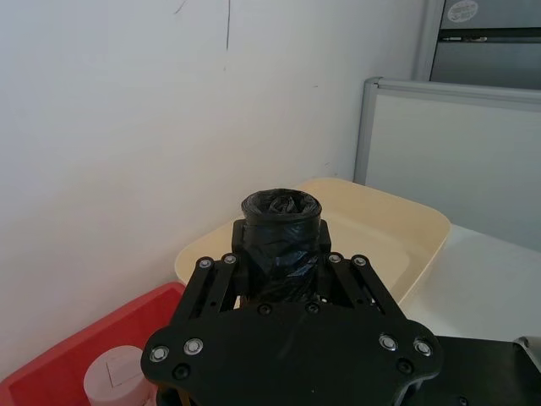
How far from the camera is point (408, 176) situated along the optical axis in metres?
0.750

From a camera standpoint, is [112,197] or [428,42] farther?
[428,42]

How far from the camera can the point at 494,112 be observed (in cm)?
60.5

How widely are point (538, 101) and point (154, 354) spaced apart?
0.702 meters

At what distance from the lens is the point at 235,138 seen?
50.0cm

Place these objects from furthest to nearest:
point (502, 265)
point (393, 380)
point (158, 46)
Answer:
point (502, 265) > point (158, 46) > point (393, 380)

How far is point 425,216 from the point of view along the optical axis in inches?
21.85

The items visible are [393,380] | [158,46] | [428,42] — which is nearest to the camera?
[393,380]

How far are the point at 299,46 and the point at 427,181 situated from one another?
413 millimetres

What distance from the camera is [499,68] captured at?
0.787 meters

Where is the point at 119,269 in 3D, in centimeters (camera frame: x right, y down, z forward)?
(-19.2, 8.3, 42.3)

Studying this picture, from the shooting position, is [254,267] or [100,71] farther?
[100,71]

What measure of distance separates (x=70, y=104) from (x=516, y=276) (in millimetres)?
680

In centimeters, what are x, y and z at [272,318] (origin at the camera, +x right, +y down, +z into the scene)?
(0.1, 3.6, 10.4)

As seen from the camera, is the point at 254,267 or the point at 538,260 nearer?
the point at 254,267

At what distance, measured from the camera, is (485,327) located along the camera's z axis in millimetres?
452

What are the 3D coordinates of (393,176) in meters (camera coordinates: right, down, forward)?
(0.287, -0.065, 0.771)

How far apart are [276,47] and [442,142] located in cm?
40.8

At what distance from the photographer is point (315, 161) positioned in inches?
27.21

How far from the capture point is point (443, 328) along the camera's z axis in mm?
448

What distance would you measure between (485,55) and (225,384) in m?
0.975

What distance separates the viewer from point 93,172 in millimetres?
363
